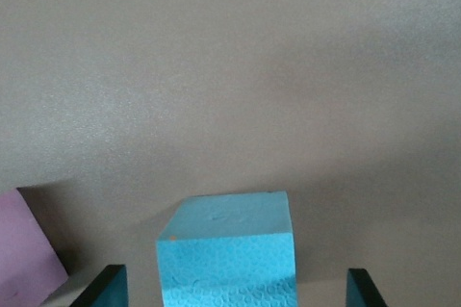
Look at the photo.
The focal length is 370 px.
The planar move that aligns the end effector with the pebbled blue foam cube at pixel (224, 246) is 0.2 inches left and 0.8 inches up.
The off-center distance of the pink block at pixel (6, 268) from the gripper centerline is 4.8 inches left.
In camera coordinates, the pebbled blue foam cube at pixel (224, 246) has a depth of 6.2 inches.
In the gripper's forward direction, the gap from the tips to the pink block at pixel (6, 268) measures 1.1 inches.
